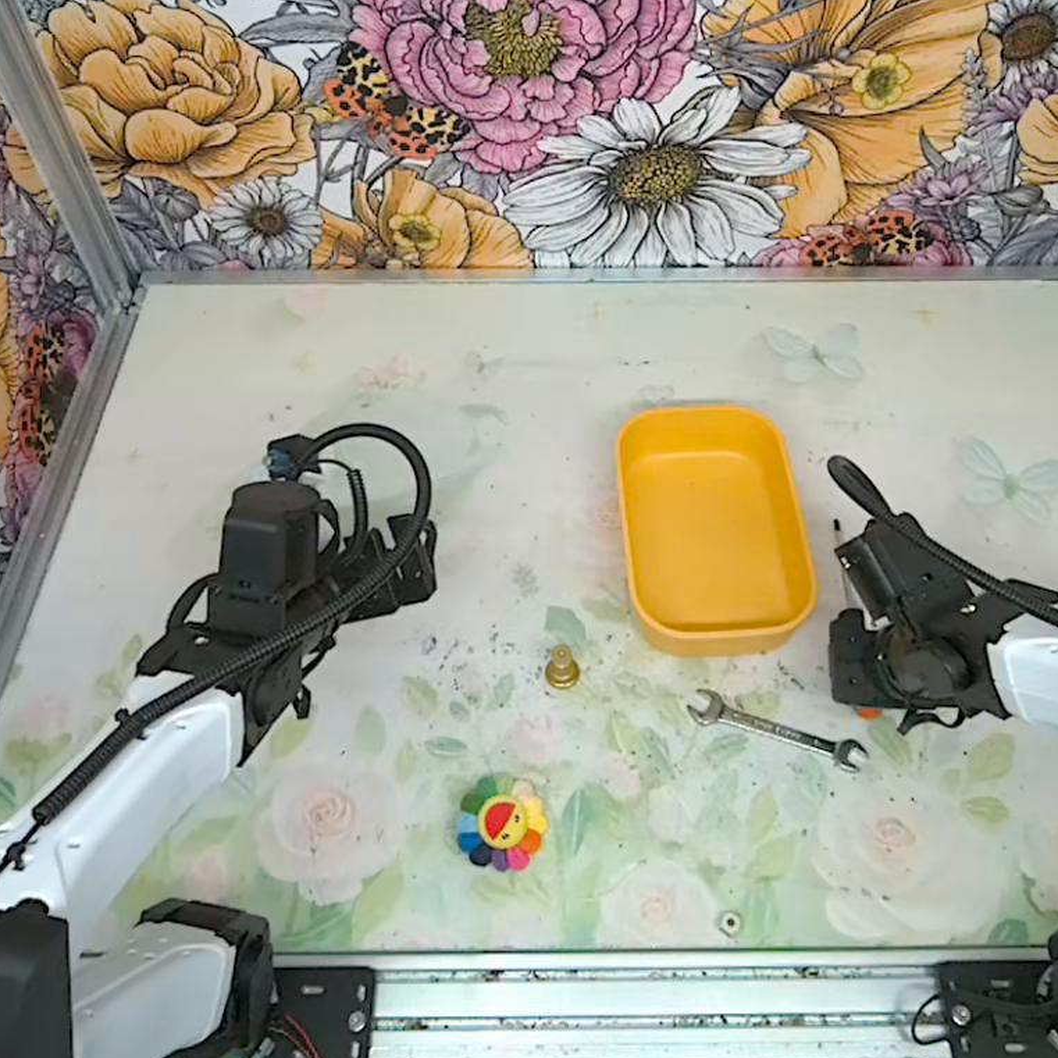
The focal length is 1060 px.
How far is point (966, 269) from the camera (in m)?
1.29
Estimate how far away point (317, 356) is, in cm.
116.4
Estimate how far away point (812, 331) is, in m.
1.19
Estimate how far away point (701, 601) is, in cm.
95.6
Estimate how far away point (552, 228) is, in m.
1.23
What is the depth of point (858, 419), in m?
1.11
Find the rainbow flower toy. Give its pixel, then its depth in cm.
(505, 819), 83.3 cm
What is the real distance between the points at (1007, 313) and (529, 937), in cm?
84.3
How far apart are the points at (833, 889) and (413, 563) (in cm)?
41.1
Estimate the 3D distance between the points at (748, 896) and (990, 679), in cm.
30.2
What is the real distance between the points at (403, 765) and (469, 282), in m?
0.58
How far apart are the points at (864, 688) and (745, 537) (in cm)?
22.0
